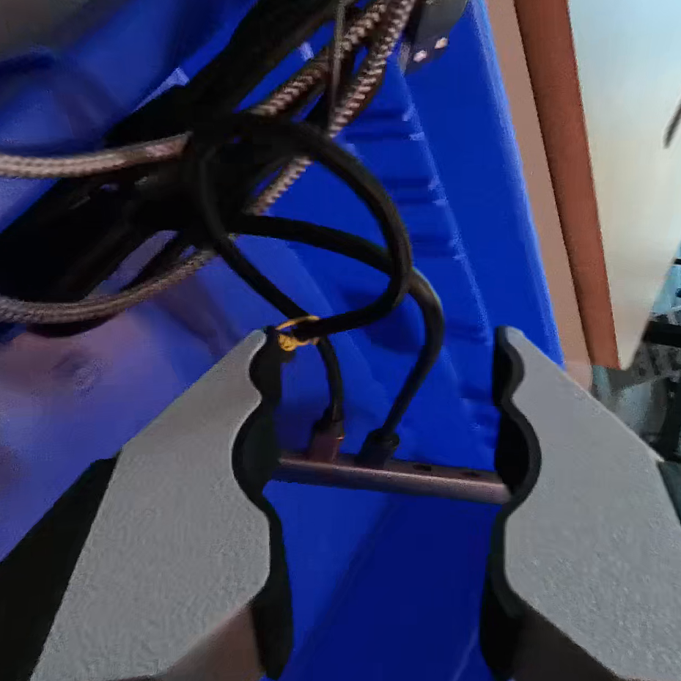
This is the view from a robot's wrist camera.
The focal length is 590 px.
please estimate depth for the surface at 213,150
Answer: Somewhere near 12.5cm.
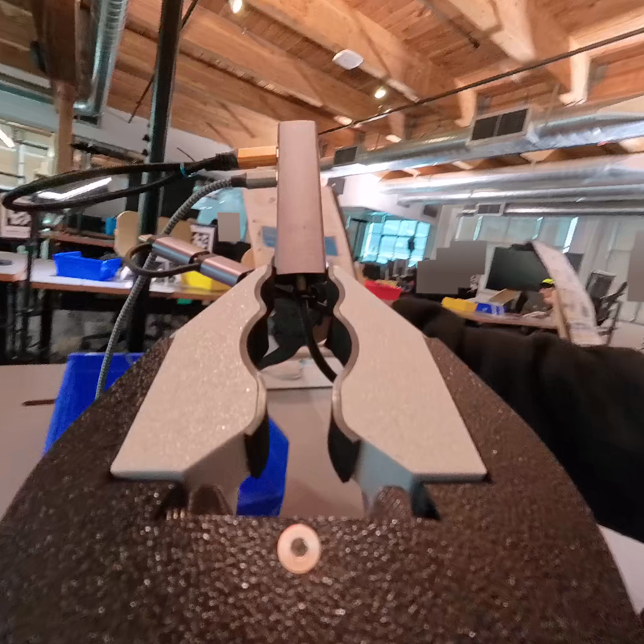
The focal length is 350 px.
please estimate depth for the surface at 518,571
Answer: Somewhere near 5.2cm.
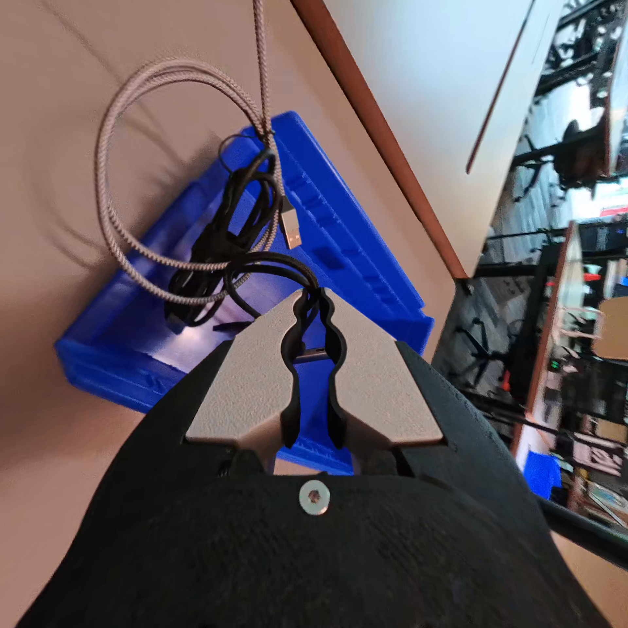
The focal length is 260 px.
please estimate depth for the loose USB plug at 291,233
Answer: Somewhere near 17.9cm.
